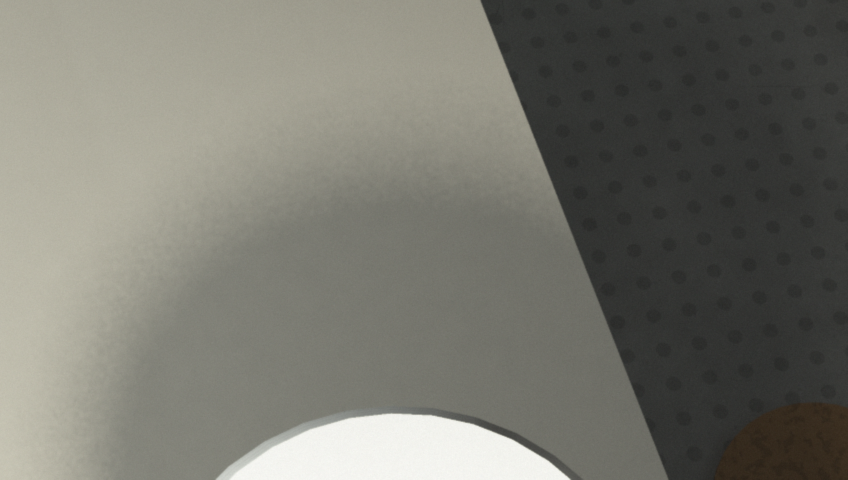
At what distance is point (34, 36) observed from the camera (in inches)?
16.10

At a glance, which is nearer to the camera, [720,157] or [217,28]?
[217,28]

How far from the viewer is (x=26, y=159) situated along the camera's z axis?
0.395 meters

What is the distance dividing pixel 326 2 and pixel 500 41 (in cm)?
50.5

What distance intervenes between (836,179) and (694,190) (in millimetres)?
68

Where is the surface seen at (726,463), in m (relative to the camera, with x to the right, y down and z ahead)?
(0.129, 0.096, 0.822)

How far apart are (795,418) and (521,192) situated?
0.465m

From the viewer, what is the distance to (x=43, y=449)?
0.367m

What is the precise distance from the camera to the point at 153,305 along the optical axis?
382 mm

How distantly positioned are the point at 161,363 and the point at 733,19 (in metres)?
0.605

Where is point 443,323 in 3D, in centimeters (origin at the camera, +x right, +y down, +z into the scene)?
(0.4, 1.7, 38.4)

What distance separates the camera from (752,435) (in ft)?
2.718

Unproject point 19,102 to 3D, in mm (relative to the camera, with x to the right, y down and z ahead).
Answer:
(-84, -29, 401)

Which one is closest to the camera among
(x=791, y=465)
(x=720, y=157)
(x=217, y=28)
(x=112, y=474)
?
(x=112, y=474)

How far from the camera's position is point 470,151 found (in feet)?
1.321

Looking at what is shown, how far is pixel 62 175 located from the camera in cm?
39.4

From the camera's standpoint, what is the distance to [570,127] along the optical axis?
898 millimetres

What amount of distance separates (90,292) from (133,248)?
0.013 meters

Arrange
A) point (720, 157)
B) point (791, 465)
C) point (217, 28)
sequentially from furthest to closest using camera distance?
point (720, 157)
point (791, 465)
point (217, 28)

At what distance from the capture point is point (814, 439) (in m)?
0.829

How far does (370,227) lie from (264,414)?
46 millimetres

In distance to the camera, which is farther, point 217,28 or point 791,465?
point 791,465
